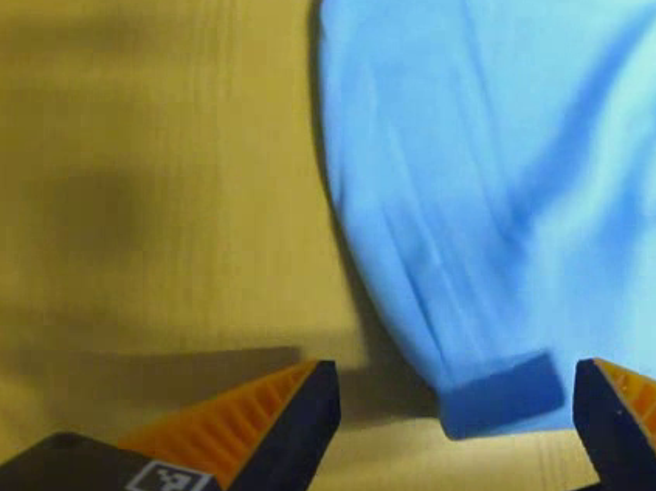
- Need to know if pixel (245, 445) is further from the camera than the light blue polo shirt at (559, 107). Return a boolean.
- False
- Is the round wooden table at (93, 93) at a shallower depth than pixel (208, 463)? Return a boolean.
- False
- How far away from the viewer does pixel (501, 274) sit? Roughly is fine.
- 17 centimetres or so.
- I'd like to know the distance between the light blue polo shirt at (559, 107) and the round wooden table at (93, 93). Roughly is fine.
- Around 20 centimetres.
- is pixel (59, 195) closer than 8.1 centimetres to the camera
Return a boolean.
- False
